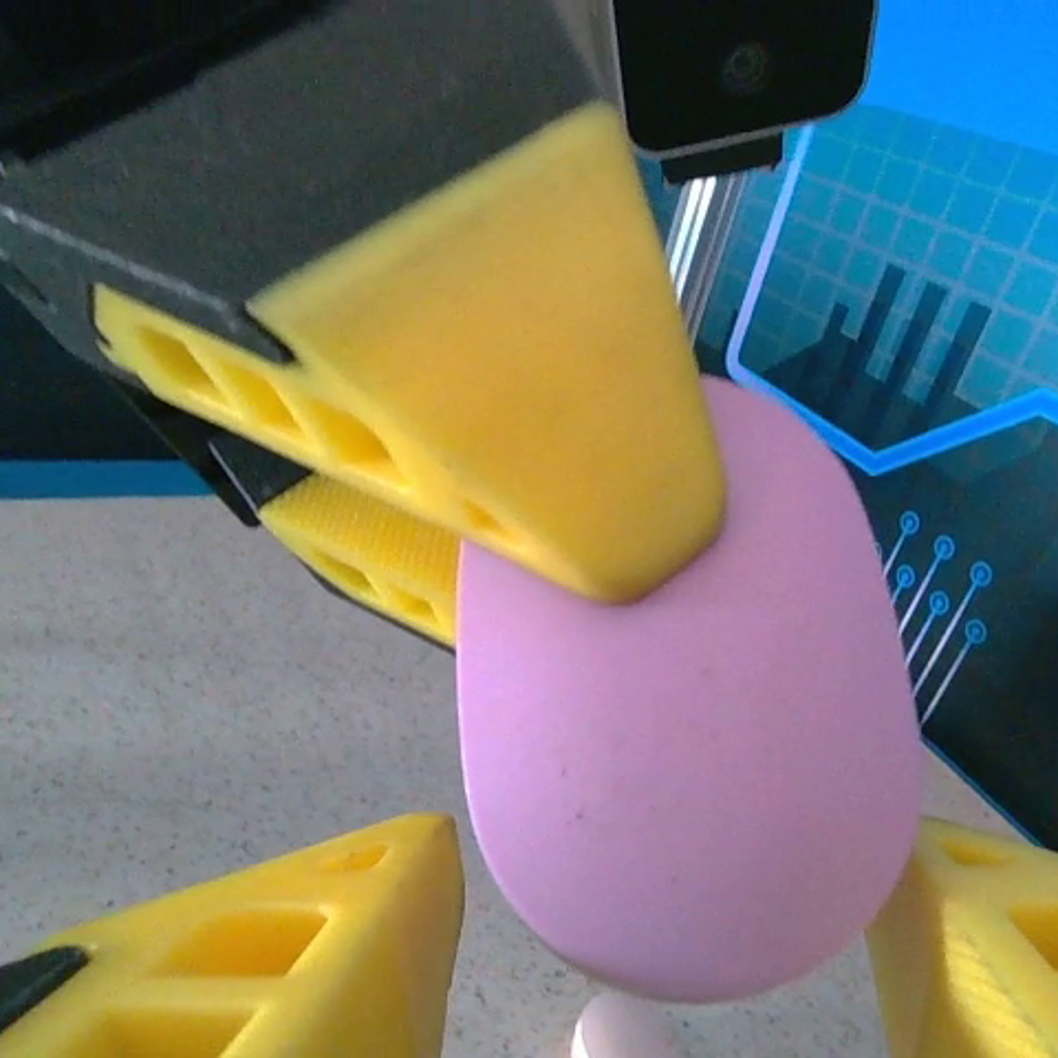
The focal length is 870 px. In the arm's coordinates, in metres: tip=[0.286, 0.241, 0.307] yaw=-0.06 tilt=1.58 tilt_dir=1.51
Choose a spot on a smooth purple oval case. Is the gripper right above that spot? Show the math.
Smooth purple oval case: at (693, 759)
Spot straight below the gripper: (661, 858)
Gap right in the image ~ -0.005 m, ignoring height (the point only appears right of the landing spot because of the viewpoint)
Gap up in the image ~ -0.013 m, ignoring height (the point only appears above the landing spot because of the viewpoint)
Image right, in the arm's axes = (cos(yaw), sin(yaw)) = (cos(-0.06), sin(-0.06)) = (0.998, -0.060)
Image up, in the arm's axes = (-sin(yaw), cos(yaw)) = (0.060, 0.998)
Move = gap right * image right + gap up * image up = -0.005 * (0.998, -0.060) + (-0.013) * (0.060, 0.998) = (-0.006, -0.013) m
Target = tip + move = (0.286, 0.241) + (-0.006, -0.013) = (0.280, 0.228) m
Distance to move = sqrt((-0.006)**2 + (-0.013)**2) = 0.014 m
Lined up (within 0.02 m)? 0.014 < 0.02, so yes
